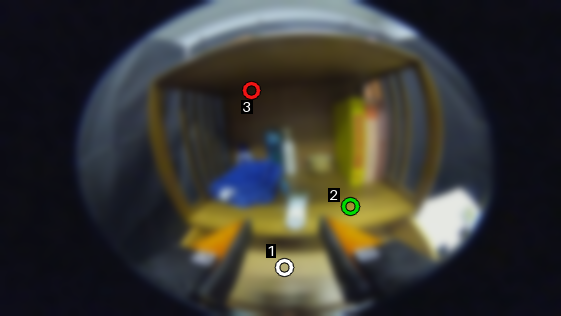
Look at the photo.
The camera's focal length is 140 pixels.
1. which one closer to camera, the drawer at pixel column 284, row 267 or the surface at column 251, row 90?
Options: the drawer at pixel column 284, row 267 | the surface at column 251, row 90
the drawer at pixel column 284, row 267
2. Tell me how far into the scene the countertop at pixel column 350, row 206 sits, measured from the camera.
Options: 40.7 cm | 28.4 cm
28.4 cm
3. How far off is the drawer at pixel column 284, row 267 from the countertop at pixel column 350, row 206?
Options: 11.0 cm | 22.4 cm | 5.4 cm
22.4 cm
